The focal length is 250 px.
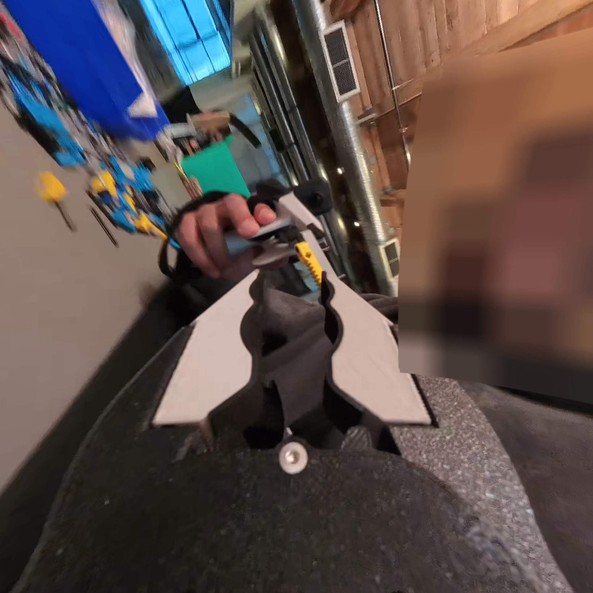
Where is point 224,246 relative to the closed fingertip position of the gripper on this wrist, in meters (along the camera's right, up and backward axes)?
(-0.073, 0.036, -0.097)

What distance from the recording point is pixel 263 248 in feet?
0.88

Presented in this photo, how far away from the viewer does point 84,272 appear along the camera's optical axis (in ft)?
0.71

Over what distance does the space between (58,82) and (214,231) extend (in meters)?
0.37

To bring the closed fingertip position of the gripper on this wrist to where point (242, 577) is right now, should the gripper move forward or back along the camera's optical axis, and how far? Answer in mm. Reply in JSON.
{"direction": "back", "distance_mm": 115}

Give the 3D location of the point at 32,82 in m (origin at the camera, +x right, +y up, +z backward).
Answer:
(-0.303, 0.246, -0.286)

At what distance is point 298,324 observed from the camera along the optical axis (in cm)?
39.0

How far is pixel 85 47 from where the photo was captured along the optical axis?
350mm

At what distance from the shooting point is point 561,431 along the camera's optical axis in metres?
0.18

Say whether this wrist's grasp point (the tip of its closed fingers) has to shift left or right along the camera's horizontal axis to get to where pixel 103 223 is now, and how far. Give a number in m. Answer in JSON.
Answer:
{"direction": "left", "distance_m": 0.219}

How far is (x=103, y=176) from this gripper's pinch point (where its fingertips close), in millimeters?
339

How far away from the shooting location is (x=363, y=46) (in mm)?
3340

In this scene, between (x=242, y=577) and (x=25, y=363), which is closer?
(x=242, y=577)

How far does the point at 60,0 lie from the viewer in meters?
0.33

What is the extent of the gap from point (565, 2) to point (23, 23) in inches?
101.45

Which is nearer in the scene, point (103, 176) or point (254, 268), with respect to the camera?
point (254, 268)

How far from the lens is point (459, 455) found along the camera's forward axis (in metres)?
0.06

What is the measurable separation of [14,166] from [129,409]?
26.6 cm

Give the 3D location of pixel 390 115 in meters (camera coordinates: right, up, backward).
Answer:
(1.303, 2.510, -3.448)

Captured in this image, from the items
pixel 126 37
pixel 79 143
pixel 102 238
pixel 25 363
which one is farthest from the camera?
pixel 126 37

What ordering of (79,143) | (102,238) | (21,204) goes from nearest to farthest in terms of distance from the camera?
(21,204) → (102,238) → (79,143)

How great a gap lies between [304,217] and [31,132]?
0.932 feet

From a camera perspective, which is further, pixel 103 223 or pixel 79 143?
pixel 79 143

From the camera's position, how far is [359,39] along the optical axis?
132.32 inches

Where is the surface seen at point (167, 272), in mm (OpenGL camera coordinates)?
(-165, 31, -318)

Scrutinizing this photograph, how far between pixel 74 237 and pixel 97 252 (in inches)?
0.90

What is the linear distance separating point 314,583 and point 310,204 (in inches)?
13.02
